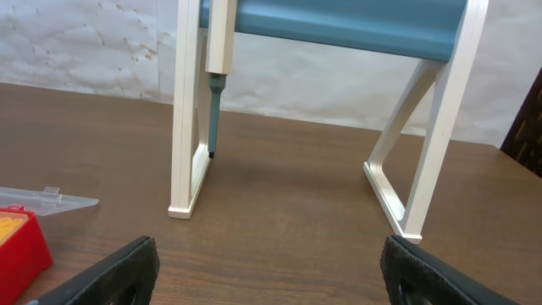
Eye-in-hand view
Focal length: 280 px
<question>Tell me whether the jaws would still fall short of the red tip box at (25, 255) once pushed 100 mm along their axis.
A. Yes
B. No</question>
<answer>B</answer>
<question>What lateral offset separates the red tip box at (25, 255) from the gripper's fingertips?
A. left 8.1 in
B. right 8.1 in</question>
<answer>A</answer>
